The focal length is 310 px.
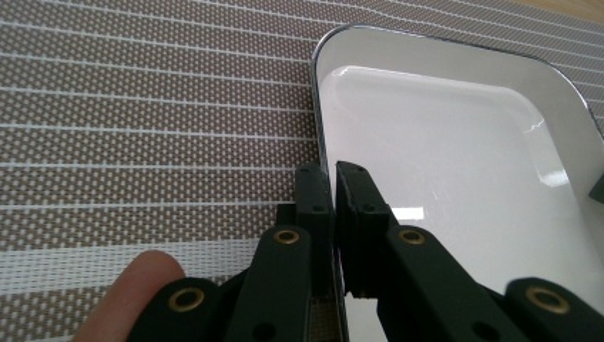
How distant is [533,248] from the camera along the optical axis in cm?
13.0

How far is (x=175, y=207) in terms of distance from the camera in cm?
9.9

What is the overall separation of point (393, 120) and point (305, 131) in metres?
0.040

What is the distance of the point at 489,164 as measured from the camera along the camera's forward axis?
0.144m

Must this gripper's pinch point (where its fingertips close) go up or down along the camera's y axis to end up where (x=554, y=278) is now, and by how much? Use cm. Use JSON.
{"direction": "down", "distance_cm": 3.7}

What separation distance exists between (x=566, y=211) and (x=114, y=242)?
0.192 metres

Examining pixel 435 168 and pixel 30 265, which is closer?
pixel 30 265

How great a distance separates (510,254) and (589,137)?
0.083 m

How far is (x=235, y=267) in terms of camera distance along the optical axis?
9.8cm

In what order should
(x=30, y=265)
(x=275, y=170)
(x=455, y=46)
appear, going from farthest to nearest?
(x=455, y=46) > (x=275, y=170) > (x=30, y=265)

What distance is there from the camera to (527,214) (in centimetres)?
13.8

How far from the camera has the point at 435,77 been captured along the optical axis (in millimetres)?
158

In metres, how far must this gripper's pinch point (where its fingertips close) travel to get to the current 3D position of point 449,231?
0.049

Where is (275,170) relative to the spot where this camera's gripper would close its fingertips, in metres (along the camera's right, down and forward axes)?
(-0.019, -0.008, 0.000)

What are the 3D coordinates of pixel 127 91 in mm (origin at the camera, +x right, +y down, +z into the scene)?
(-61, -28, 107)

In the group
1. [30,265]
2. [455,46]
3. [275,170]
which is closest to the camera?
[30,265]

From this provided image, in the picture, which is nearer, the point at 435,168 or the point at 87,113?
the point at 87,113

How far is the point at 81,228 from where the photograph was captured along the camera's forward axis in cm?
8.9

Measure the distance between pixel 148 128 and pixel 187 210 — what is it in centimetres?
3.1

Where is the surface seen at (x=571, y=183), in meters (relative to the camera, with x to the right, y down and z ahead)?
(0.138, 0.006, 0.157)

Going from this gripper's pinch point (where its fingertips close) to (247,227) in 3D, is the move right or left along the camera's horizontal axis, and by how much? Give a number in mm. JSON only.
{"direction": "left", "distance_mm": 28}

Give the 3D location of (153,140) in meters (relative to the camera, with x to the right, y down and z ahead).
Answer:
(-0.050, -0.010, 0.104)

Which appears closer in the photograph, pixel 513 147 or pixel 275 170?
pixel 275 170

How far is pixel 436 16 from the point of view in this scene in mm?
176

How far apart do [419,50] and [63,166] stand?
0.465 feet

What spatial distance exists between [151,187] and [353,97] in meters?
0.085

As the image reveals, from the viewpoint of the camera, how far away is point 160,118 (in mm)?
107
